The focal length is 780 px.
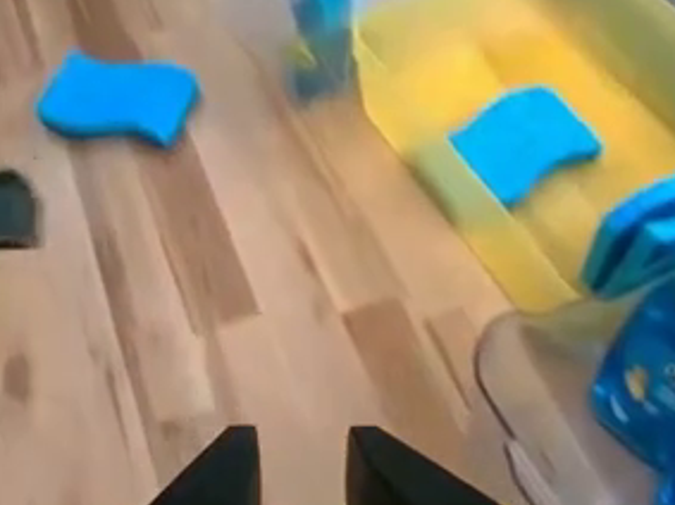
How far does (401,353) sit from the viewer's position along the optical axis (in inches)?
17.99

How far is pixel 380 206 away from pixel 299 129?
88 millimetres

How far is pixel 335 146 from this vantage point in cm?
55.2

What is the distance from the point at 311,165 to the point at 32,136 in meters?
0.209

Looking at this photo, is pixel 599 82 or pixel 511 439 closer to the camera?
pixel 511 439

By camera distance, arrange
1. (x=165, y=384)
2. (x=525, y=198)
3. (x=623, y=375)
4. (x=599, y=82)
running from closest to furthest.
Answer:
(x=623, y=375) → (x=165, y=384) → (x=525, y=198) → (x=599, y=82)

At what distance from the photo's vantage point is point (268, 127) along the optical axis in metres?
0.562

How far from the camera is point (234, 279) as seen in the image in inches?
19.13

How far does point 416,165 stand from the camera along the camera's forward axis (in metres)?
0.526

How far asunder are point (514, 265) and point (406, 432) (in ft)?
0.367

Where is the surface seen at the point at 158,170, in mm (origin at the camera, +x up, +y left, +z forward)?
(57, 126, 539)

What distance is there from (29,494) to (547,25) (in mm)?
488

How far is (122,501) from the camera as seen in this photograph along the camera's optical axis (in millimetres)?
399

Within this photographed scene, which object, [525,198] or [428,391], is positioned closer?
[428,391]

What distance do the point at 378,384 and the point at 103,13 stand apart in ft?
1.311

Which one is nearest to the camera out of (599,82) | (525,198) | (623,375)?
(623,375)

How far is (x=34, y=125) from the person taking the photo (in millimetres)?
565

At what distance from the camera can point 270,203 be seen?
521 millimetres

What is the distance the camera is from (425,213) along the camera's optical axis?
0.518 metres

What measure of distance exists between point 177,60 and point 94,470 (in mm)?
333

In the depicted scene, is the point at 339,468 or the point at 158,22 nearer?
the point at 339,468

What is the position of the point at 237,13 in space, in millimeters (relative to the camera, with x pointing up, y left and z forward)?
(192, 83, 637)

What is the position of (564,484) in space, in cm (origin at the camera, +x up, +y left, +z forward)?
(-12.2, -11.7, 41.2)
